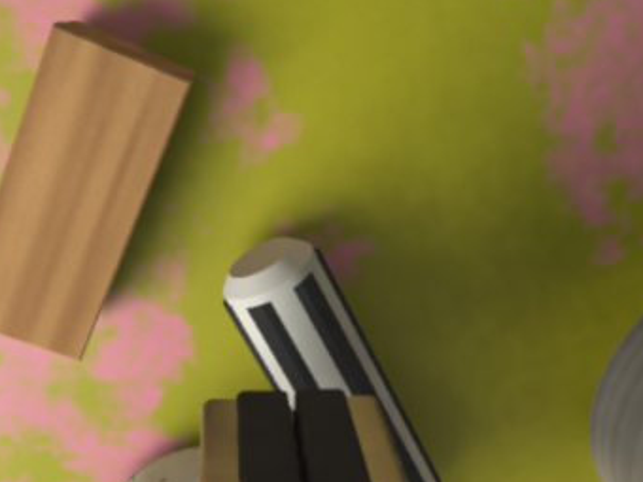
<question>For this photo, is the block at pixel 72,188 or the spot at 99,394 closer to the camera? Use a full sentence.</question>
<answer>Checking the block at pixel 72,188 against the spot at 99,394, the one with less depth is the block at pixel 72,188.</answer>
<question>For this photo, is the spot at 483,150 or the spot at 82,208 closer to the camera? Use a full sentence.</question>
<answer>Checking the spot at 483,150 against the spot at 82,208, the one with less depth is the spot at 82,208.</answer>
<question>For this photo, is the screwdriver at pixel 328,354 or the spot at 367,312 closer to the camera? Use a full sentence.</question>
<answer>Checking the screwdriver at pixel 328,354 against the spot at 367,312, the one with less depth is the screwdriver at pixel 328,354.</answer>
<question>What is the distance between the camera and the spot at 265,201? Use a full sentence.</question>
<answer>The distance from the camera to the spot at 265,201 is 0.138 m.</answer>
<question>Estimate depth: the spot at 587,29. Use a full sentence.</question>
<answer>Relative to the camera, the spot at 587,29 sits at a depth of 0.136 m.</answer>
